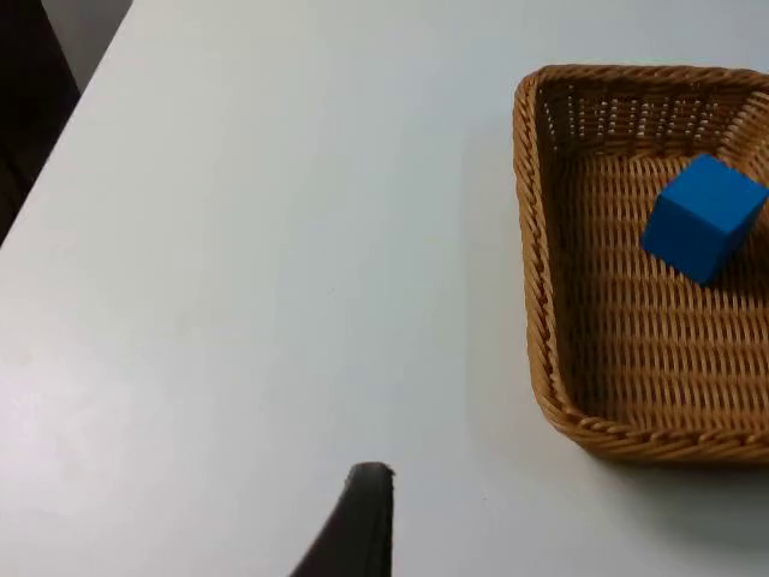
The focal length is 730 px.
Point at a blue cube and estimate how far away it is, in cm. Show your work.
Location: (703, 218)
Endpoints: (672, 264), (730, 169)
Apparent size = √((730 - 672)² + (264 - 169)²) = 111 px
Physical size ≈ 7.0 cm
Distance = focal length · physical size / apparent size = 730 · 7.0 / 111 = 46.0 cm
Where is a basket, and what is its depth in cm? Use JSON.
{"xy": [529, 239], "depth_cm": 45.4}
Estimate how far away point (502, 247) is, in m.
0.532
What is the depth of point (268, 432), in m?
0.449
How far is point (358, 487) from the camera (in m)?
0.103
